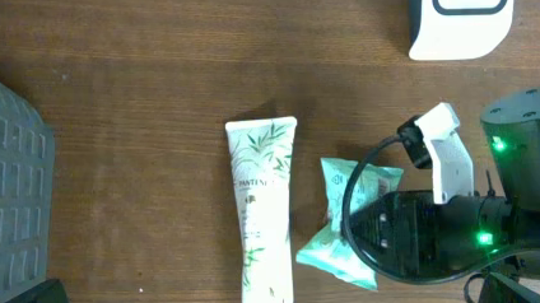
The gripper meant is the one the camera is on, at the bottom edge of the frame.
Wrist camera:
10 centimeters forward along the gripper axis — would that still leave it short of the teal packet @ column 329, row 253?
yes
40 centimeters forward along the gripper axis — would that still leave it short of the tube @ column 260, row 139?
no
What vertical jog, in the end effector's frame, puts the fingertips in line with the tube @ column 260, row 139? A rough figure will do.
down 4 inches
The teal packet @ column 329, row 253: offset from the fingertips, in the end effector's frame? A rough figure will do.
right 2 inches, down 7 inches and forward 9 inches
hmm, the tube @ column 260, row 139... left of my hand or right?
left
